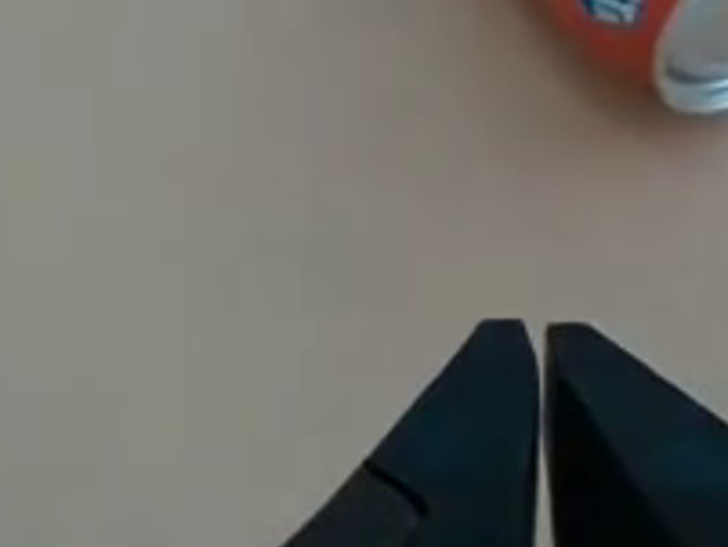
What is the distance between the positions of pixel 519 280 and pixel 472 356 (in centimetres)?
10.0

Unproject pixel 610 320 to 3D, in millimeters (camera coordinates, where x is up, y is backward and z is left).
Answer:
(-8, -194, -41)

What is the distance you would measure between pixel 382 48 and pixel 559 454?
0.14 metres

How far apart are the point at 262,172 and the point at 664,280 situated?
72 mm

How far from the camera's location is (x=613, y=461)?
0.256 ft

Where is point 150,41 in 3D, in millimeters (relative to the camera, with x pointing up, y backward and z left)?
(44, -220, 40)

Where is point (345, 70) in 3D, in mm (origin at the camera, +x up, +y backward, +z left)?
(38, -215, 3)

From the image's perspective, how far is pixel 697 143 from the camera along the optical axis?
20.8 centimetres

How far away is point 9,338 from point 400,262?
65mm

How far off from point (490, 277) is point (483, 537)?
5.20 inches

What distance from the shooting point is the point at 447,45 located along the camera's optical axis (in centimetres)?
21.8

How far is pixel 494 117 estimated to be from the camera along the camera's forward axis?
211 mm

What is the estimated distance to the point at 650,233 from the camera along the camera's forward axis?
20.0 centimetres

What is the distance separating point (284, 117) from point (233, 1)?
2.8cm

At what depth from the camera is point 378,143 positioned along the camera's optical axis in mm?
209

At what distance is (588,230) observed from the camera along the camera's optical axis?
0.20 metres

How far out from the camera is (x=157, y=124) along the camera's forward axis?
21.2 centimetres

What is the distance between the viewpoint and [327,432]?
0.19 metres
